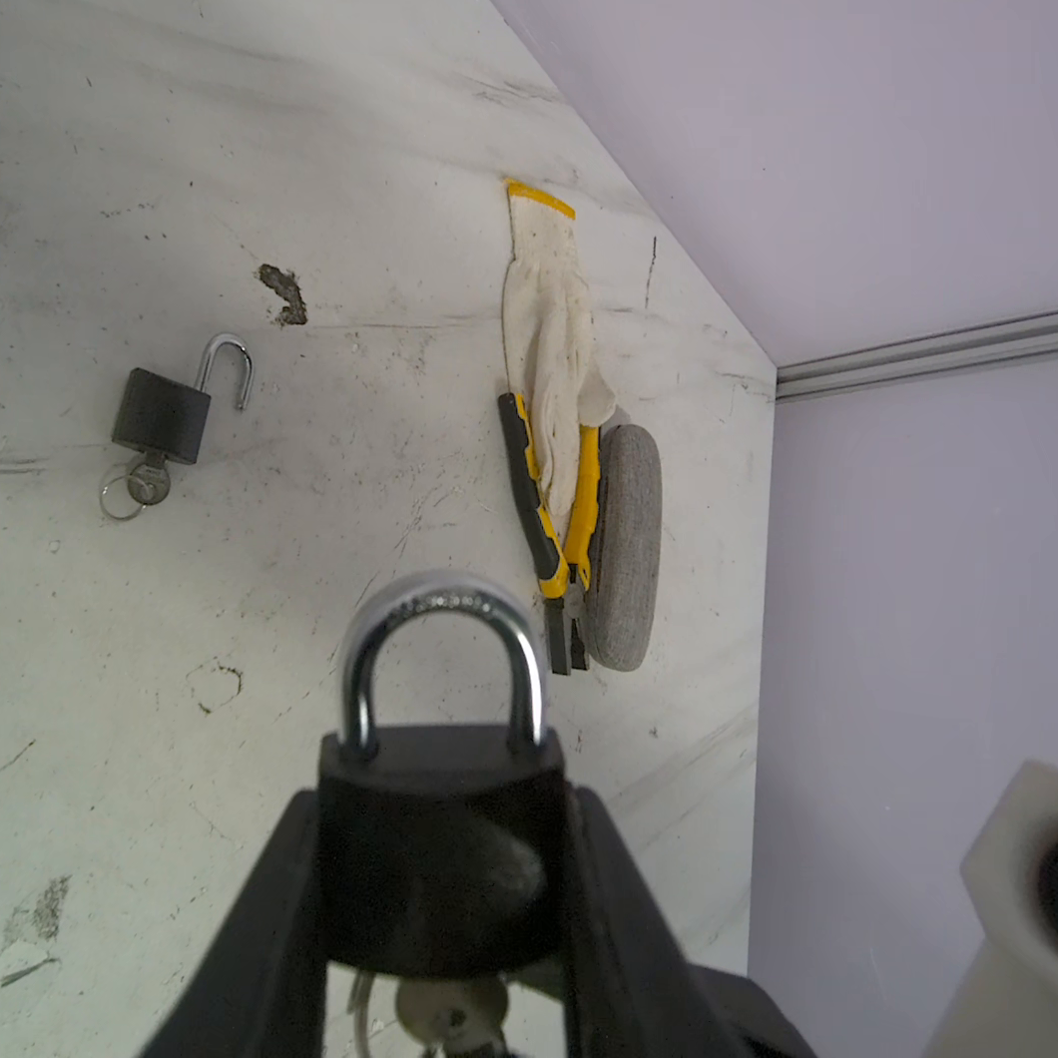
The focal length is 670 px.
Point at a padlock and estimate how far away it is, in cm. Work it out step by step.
Position in the image: (440, 801)
Edges: (319, 775), (563, 775)
Apparent size = 563 - 319 = 244 px
Actual size ~ 3.1 cm
Depth = focal length * actual size / apparent size = 670 * 3.1 / 244 = 8.5 cm
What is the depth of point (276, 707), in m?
0.301
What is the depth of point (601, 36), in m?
0.494
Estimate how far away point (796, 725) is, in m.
0.687
